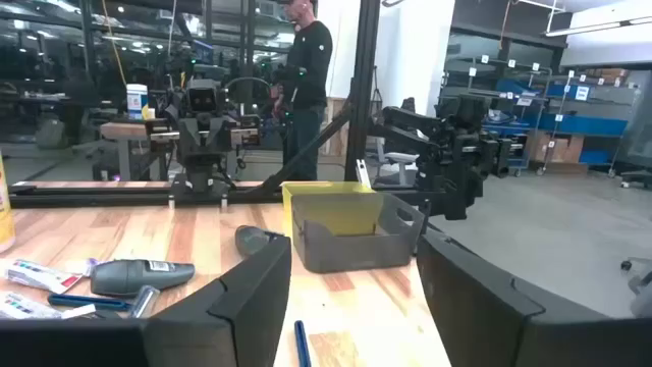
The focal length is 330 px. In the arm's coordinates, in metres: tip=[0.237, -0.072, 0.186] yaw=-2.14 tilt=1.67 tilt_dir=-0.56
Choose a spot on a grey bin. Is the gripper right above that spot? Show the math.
Grey bin: pixel (344, 245)
Spot straight below the gripper: below the image
Offset right in the image ≈ 0.026 m
Offset up in the image ≈ 0.353 m
Image right, in the arm's axes = (cos(yaw), sin(yaw)) = (cos(-2.14), sin(-2.14)) = (-0.539, -0.842)
Image up, in the arm's axes = (-sin(yaw), cos(yaw)) = (0.842, -0.539)
Move = offset right · image right + offset up · image up = 0.026 · (-0.539, -0.842) + 0.353 · (0.842, -0.539) = (0.283, -0.212) m
Target = tip + move = (0.237, -0.072) + (0.283, -0.212) = (0.520, -0.284) m
Distance to move = √(0.283² + (-0.212)²) = 0.354 m
Lined up (within 0.02 m)? 0.354 ≥ 0.02, so no
